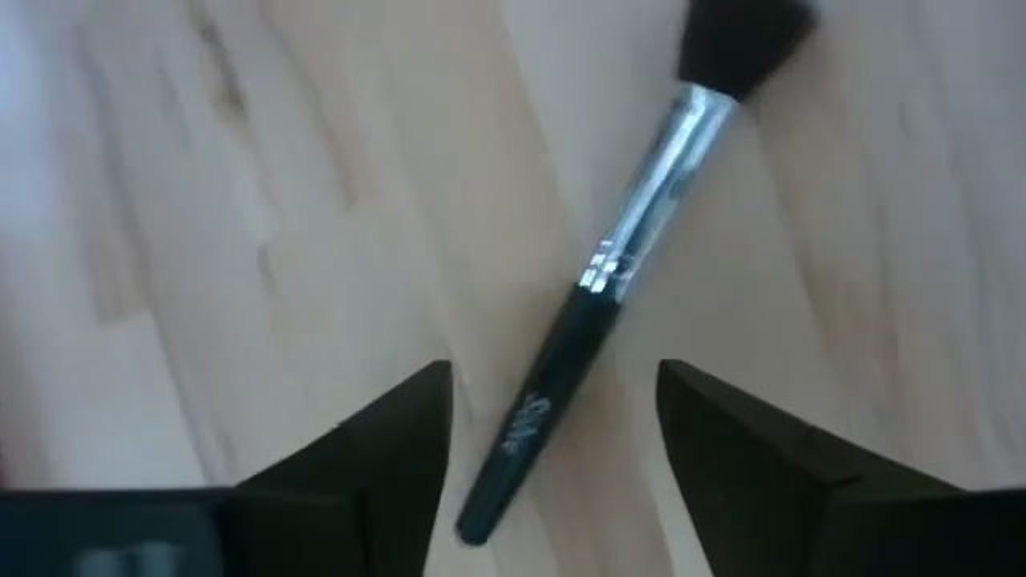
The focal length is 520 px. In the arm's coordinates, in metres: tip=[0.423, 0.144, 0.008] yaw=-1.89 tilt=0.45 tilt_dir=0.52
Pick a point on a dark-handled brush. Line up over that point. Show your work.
Dark-handled brush: at (743, 32)
Going straight down, the gripper lands at: (571, 378)
Offset right in the picture ≈ 0.034 m
Offset up in the picture ≈ 0.070 m
Picture right, in the arm's axes = (cos(yaw), sin(yaw)) = (cos(-1.89), sin(-1.89)) = (-0.314, -0.949)
Picture up, in the arm's axes = (-sin(yaw), cos(yaw)) = (0.949, -0.314)
Move = offset right × picture right + offset up × picture up = 0.034 × (-0.314, -0.949) + 0.070 × (0.949, -0.314) = (0.056, -0.054) m
Target = tip + move = (0.423, 0.144) + (0.056, -0.054) = (0.479, 0.090) m
Length of the move = √(0.056² + (-0.054)²) = 0.078 m
Lined up before the move (within 0.02 m)? 0.078 ≥ 0.02, so no
